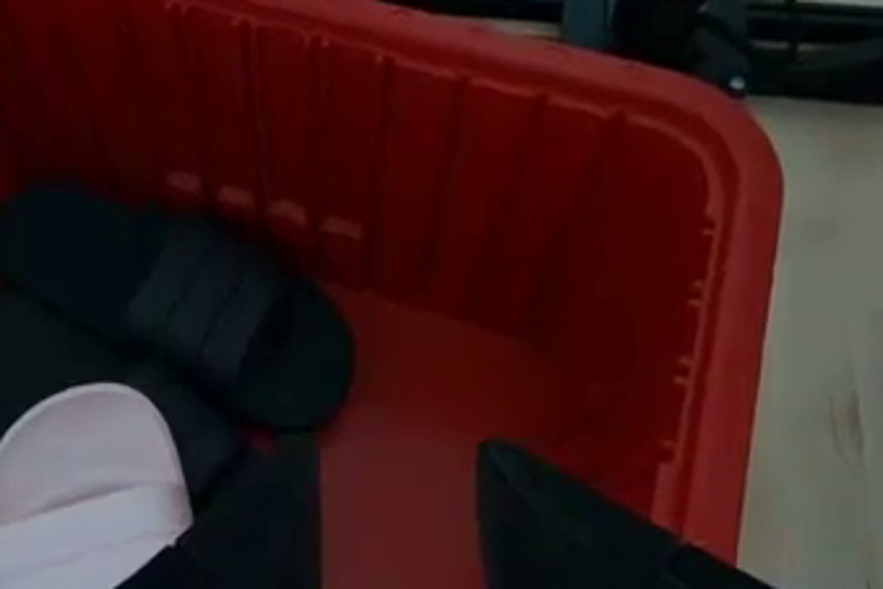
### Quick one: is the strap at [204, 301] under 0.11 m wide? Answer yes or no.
Yes

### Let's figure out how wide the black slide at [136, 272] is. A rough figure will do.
0.08 m

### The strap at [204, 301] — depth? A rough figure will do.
0.46 m

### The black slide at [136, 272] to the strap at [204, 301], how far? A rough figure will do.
0.04 m

